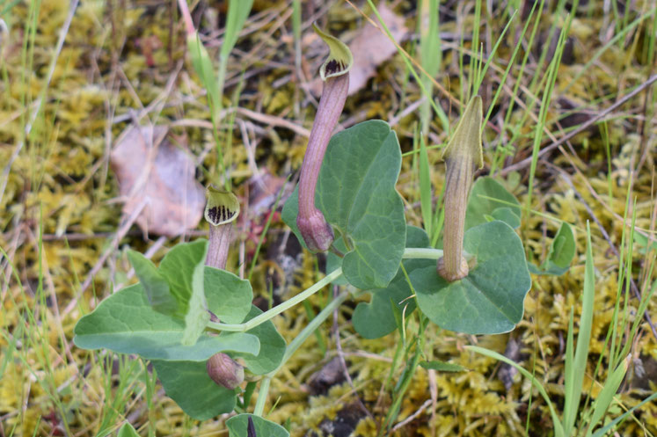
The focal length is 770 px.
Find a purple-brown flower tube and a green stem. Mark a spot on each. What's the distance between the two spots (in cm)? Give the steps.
Purple-brown flower tube: pixel (319, 143), depth: about 15.4 cm
Green stem: pixel (278, 308), depth: about 15.1 cm
Gap in the image plane: about 3.4 cm
Depth gap = 15.4 - 15.1 = 0.3 cm
Straight-line distance = sqrt(gap in the image plane^2 + depth gap^2) = sqrt(3.4^2 + 0.3^2) = 3.4 cm
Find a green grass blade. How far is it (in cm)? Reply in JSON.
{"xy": [581, 338], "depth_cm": 15.5}
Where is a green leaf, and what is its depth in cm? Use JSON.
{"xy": [150, 331], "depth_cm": 14.9}
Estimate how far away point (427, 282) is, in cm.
16.3
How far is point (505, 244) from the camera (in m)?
0.159
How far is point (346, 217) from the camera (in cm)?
16.3
